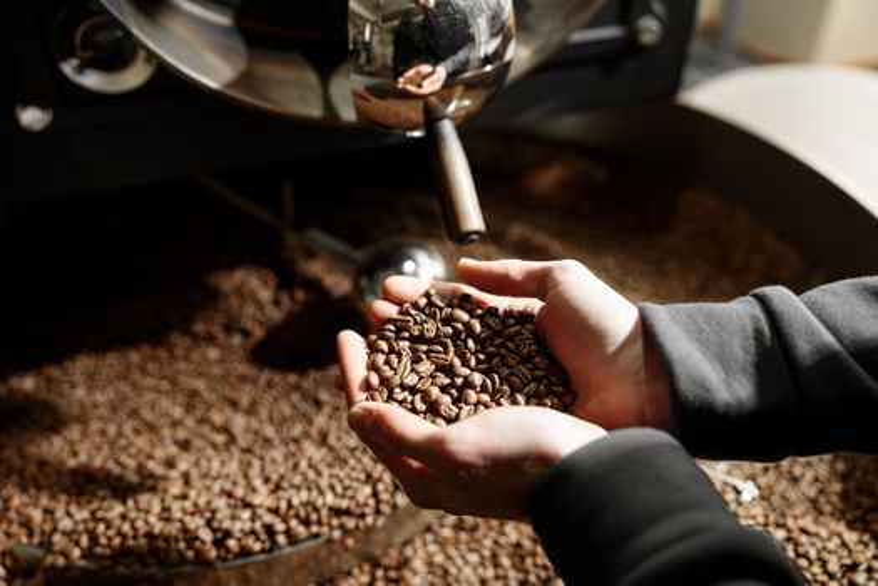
Operator: How wide does the hand have to open to take the metal rod at [454, 176]? (Unit: metres)
Robot: Side to side, the width of the metal rod at [454, 176] is about 0.022 meters.
